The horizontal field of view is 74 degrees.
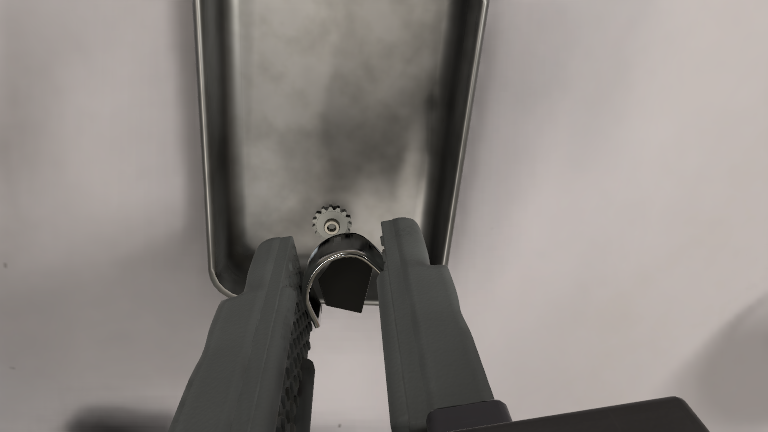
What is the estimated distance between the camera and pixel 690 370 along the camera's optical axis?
0.812 ft

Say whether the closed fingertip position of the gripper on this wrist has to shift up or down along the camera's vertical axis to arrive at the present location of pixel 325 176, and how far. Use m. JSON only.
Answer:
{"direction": "up", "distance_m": 0.030}

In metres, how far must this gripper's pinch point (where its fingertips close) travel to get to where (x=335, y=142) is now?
0.055

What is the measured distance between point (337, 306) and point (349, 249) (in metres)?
0.027

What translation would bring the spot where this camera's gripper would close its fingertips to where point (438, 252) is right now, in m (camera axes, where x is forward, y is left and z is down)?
(0.037, -0.032, -0.002)

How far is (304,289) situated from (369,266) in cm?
2.1

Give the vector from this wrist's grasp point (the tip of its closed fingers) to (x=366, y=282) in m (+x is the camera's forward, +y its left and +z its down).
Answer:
(0.001, -0.006, 0.004)

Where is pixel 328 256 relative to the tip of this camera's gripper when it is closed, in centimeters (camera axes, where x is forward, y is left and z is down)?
(-1.5, 0.3, -0.5)

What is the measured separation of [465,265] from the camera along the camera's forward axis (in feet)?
0.705

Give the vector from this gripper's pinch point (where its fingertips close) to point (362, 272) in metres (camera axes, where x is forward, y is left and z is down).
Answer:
(-0.001, -0.005, 0.001)

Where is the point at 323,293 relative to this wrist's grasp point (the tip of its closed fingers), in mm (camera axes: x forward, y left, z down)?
(1, 7, 7)

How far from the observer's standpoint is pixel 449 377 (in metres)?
0.085

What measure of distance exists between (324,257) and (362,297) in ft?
0.079

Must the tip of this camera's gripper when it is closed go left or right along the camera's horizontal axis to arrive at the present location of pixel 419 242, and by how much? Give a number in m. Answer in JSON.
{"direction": "right", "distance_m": 0.021}

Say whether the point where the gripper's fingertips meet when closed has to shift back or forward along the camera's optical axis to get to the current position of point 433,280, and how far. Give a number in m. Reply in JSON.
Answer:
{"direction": "back", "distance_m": 0.040}

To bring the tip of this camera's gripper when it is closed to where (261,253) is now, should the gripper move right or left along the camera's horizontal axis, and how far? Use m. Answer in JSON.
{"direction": "left", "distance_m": 0.021}

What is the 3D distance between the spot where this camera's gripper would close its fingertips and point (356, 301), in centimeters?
1.1

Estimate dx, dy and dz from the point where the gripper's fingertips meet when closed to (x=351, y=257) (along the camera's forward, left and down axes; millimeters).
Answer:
(-3, -2, -4)

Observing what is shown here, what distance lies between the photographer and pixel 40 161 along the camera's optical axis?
0.185 m

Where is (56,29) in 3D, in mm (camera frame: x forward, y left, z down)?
(168, 107, -61)
